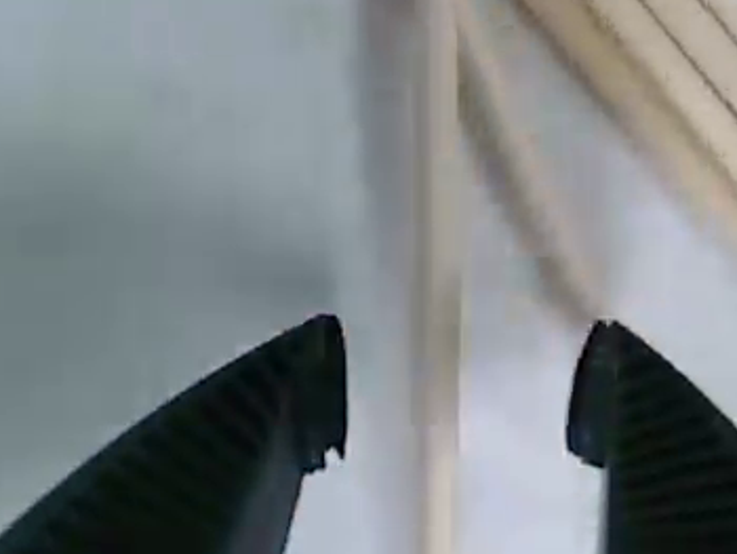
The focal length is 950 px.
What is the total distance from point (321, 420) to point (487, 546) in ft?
0.148

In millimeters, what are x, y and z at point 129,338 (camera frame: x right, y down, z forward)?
(-35, 9, 140)

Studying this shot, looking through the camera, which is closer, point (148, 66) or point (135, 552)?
point (135, 552)

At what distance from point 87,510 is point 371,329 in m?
0.056

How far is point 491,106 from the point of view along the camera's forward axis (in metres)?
0.135

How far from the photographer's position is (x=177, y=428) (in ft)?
0.354

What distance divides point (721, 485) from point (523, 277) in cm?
5.1

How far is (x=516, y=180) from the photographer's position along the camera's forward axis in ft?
0.452

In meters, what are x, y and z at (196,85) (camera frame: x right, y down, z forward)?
(-0.024, -0.027, 0.132)

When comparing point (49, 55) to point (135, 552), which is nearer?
point (135, 552)

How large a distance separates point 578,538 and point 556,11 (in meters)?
0.081

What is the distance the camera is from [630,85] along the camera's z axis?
133 mm

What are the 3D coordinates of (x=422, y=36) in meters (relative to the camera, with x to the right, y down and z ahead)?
(0.008, -0.034, 0.132)

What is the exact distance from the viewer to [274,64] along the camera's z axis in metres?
0.131

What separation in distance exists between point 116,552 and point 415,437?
0.064m

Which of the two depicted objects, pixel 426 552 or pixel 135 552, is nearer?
pixel 135 552

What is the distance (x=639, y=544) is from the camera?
90 millimetres

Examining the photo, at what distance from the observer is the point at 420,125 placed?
0.443ft

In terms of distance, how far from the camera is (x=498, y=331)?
144mm

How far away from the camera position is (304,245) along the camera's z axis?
0.448 feet
